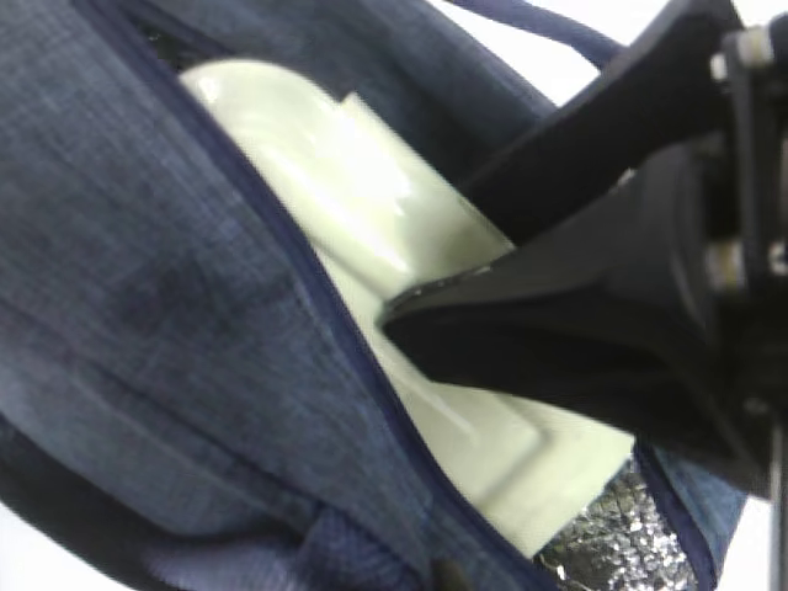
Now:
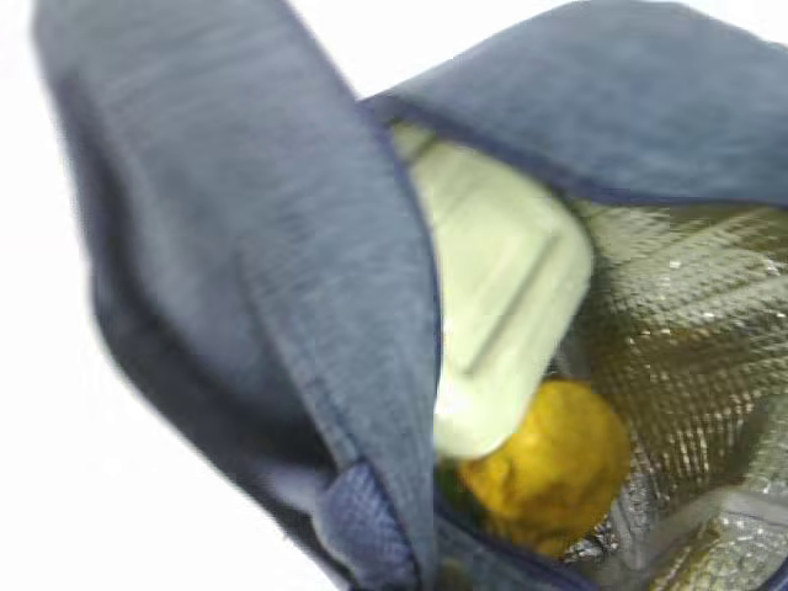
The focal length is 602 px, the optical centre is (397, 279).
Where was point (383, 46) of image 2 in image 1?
out of view
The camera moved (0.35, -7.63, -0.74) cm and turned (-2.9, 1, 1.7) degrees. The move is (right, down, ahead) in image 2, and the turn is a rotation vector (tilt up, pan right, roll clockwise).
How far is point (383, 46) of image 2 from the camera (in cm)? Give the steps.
Match in image 1: out of view, so can't triangulate
Estimated depth ≈ 36.0 cm
